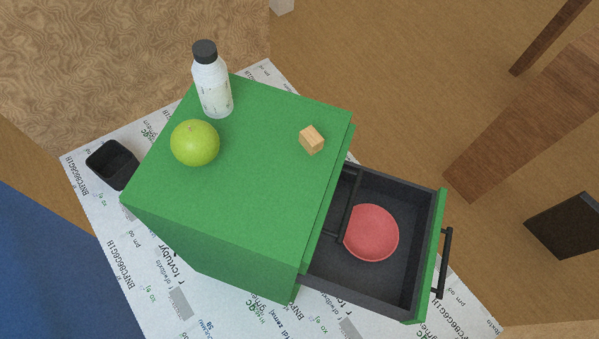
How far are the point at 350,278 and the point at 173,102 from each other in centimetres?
82.3

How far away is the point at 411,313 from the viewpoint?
53.2cm

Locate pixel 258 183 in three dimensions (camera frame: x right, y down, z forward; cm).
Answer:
(-5.7, 1.9, 48.1)

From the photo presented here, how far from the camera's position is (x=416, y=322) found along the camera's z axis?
0.54 meters

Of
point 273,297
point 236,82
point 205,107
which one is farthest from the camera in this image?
point 273,297

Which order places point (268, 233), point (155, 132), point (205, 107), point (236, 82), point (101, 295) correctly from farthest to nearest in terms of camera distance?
point (101, 295) > point (155, 132) > point (236, 82) > point (205, 107) > point (268, 233)

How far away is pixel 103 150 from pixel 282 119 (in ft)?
2.23

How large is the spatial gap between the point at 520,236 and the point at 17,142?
9.779 ft

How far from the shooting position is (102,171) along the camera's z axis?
1001 millimetres

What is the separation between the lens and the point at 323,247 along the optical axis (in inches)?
25.13

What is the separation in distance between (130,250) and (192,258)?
30.7cm

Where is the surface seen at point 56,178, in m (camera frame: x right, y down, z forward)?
(-1.380, 0.050, 1.974)

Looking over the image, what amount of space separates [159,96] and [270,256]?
32.24 inches

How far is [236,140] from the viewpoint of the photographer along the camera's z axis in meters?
0.51

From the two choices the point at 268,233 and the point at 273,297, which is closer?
the point at 268,233

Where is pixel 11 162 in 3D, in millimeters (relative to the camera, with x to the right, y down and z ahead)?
(-1656, -43, 2003)

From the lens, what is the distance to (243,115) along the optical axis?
0.53 metres

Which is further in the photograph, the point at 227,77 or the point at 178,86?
the point at 178,86

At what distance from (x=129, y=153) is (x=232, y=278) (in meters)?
0.48

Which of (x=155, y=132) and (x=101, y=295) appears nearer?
(x=155, y=132)

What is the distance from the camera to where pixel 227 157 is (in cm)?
49.6

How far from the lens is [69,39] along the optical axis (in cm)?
77.8

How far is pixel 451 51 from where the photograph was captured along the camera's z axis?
2615mm
